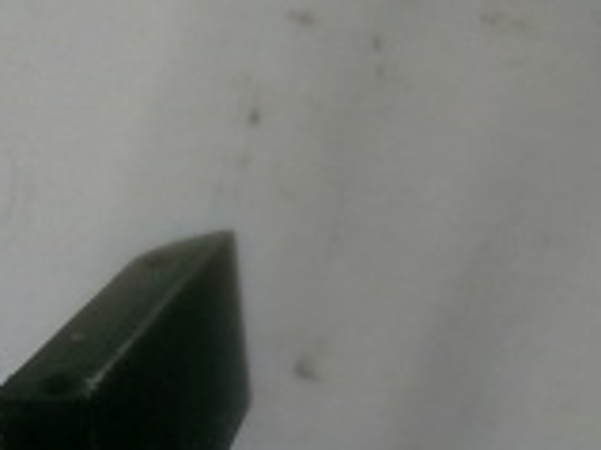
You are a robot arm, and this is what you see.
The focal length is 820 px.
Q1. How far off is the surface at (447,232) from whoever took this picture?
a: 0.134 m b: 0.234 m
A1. b: 0.234 m

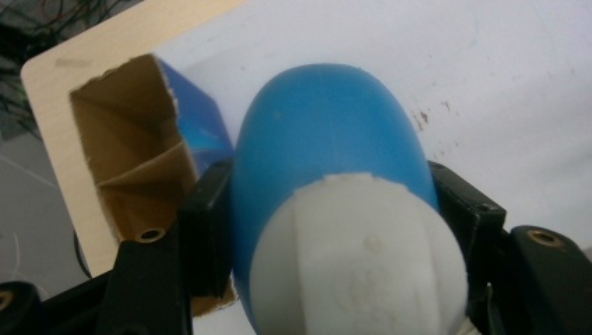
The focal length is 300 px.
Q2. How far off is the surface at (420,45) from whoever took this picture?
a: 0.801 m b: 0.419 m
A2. b: 0.419 m

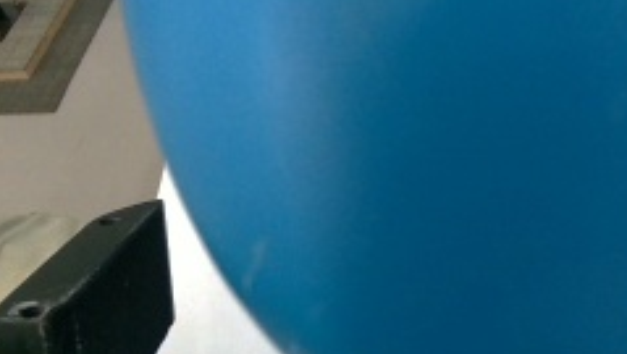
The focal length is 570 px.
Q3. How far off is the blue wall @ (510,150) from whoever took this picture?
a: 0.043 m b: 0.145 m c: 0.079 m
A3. a: 0.043 m

